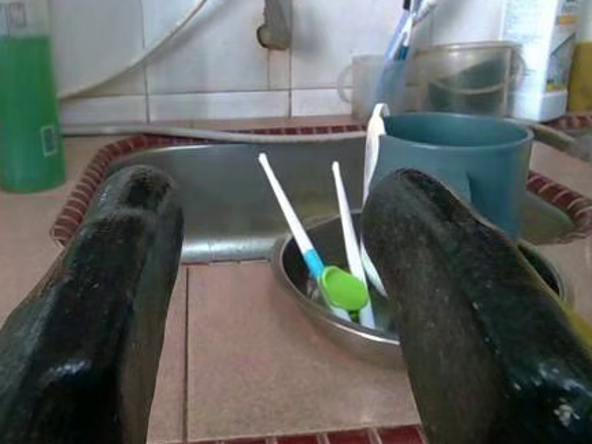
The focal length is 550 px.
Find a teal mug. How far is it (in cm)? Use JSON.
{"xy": [478, 156], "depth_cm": 24.7}
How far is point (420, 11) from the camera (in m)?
0.641
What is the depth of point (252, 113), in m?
0.742
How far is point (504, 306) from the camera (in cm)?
6.4
